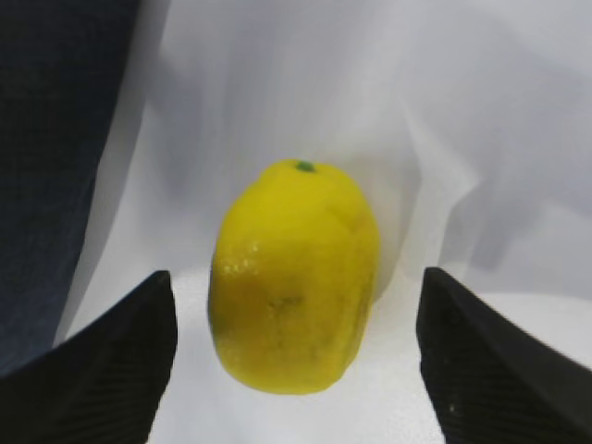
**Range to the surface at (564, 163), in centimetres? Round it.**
12 centimetres

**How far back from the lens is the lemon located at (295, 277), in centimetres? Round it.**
11 centimetres

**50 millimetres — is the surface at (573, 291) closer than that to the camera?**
no

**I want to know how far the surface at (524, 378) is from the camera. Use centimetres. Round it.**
7 centimetres

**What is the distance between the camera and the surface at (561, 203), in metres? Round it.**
0.12 metres

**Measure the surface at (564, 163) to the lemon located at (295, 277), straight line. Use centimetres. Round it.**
7 centimetres

